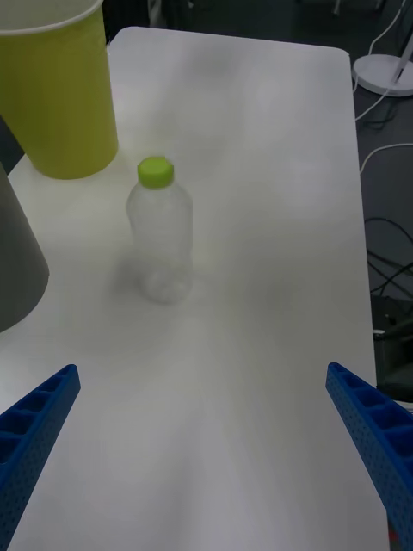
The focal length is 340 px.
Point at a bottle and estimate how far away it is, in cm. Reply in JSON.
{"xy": [160, 233], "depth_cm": 32.8}
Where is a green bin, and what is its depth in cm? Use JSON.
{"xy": [60, 90], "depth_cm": 44.7}
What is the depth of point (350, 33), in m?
2.607
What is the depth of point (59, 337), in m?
0.421
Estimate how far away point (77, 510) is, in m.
0.325
